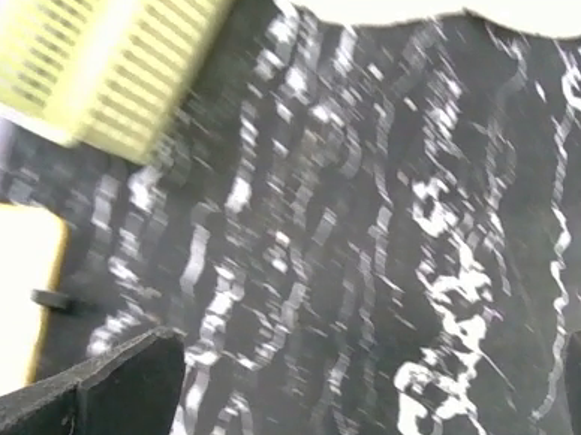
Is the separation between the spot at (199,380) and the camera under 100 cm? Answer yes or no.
Yes
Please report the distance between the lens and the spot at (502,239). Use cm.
About 41.6 cm
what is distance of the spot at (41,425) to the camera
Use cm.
About 9.5 cm
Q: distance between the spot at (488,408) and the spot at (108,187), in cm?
About 45.1 cm
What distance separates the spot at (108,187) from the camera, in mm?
About 689 mm
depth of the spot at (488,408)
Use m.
About 0.385 m
